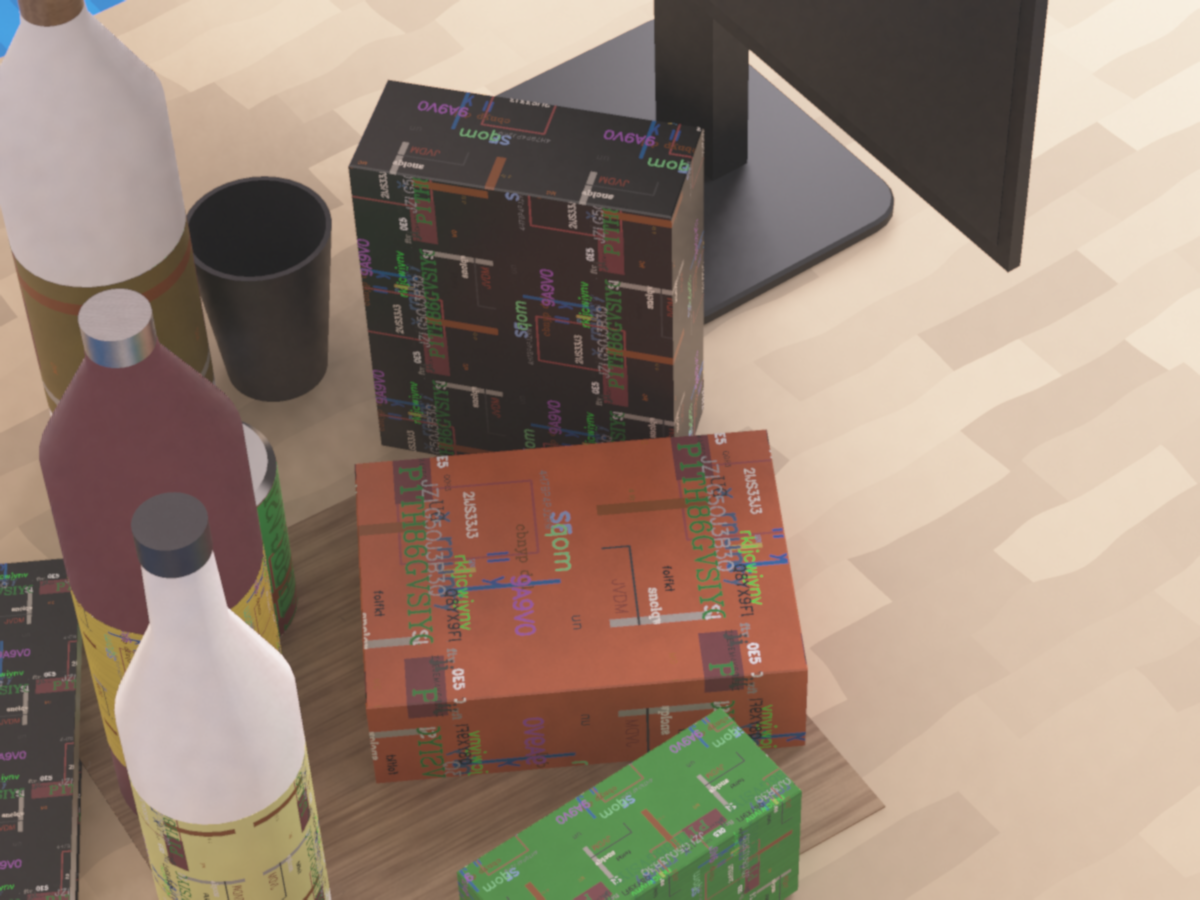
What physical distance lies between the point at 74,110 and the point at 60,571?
0.25 meters

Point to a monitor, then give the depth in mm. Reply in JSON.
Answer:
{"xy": [866, 76], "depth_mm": 1520}

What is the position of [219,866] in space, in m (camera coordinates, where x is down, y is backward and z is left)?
(0.178, -1.301, 0.162)

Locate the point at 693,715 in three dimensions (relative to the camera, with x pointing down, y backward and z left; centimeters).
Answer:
(12.7, -145.5, -4.5)

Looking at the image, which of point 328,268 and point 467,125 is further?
point 328,268

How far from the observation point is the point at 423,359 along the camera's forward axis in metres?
1.56

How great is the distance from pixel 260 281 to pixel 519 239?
15.9 centimetres

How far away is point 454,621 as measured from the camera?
1.46 meters

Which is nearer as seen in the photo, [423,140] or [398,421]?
[423,140]

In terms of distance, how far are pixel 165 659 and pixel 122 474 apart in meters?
0.09

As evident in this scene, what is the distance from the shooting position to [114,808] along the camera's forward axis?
1.47 metres

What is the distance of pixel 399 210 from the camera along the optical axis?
4.871ft

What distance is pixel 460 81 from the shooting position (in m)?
1.81

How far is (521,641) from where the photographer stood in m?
1.45

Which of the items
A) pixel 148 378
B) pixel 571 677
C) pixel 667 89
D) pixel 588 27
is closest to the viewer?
pixel 148 378

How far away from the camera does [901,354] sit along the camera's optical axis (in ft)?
5.43

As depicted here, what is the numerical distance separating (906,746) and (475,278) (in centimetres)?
31.2

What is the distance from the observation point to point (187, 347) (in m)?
1.55
